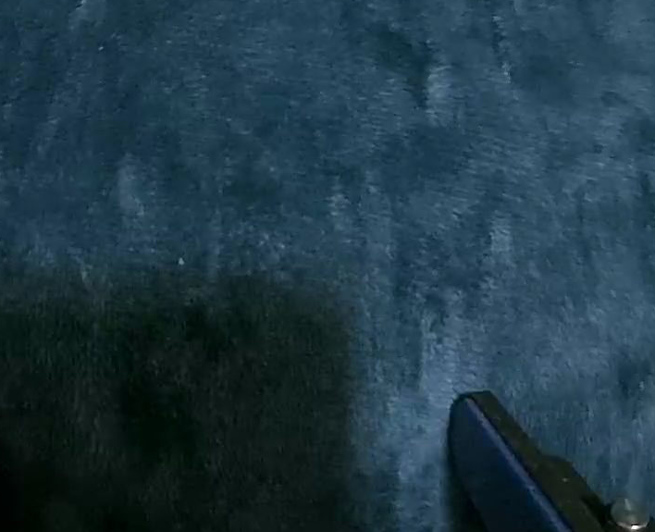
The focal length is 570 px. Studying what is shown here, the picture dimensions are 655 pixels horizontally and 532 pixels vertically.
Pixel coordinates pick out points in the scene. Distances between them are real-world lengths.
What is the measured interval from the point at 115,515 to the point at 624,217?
0.402 ft

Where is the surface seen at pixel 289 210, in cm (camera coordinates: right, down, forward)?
(-0.7, -1.0, 10.4)

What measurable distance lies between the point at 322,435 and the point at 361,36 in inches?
3.26

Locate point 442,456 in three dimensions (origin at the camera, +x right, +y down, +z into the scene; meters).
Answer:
(0.022, 0.035, 0.099)

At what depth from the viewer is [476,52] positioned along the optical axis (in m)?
0.12

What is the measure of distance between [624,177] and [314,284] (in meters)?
0.08

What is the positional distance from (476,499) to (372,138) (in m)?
0.07

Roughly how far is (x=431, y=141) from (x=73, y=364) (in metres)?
0.08

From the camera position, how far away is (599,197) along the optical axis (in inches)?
4.78

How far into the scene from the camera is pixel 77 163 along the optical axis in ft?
0.32

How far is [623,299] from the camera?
0.12m

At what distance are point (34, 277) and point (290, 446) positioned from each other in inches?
2.09

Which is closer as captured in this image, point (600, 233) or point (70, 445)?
point (70, 445)

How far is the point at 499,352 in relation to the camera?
106 millimetres

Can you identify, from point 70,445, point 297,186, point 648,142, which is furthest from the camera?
point 648,142

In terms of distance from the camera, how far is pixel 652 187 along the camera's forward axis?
12.7 cm

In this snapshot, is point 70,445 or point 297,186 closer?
point 70,445

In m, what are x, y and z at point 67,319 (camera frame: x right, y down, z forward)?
(-0.044, 0.010, 0.090)

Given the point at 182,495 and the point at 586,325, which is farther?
the point at 586,325

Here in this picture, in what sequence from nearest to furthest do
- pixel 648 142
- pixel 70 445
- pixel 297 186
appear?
pixel 70 445, pixel 297 186, pixel 648 142

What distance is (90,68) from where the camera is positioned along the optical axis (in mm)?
103

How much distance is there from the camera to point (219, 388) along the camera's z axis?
93 millimetres

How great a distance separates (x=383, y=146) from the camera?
0.11 meters
